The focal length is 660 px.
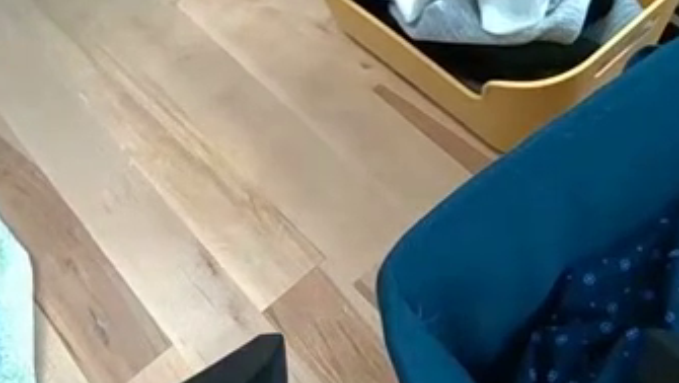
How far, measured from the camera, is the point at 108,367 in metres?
0.350

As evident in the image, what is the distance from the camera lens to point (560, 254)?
250 mm

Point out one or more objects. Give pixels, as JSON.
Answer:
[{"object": "orange bin", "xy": [643, 1]}]

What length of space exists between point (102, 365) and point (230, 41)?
0.224 m

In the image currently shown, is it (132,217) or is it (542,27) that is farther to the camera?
(132,217)

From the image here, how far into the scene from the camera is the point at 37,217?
41.1 cm

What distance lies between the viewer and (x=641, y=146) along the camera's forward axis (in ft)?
0.782

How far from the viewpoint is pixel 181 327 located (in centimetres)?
35.4

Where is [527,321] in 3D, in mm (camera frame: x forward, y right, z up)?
(260, 77, -53)

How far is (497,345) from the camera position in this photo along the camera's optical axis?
10.12 inches

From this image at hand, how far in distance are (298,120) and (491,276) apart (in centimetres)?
20.8

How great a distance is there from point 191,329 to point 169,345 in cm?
1.4

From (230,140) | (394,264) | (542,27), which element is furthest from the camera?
(230,140)

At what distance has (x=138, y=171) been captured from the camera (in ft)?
1.360

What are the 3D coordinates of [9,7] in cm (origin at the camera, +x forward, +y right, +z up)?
(51.8, -23.8, 13.3)

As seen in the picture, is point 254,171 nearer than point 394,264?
No

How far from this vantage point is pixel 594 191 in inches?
9.45

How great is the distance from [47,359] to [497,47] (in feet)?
0.931
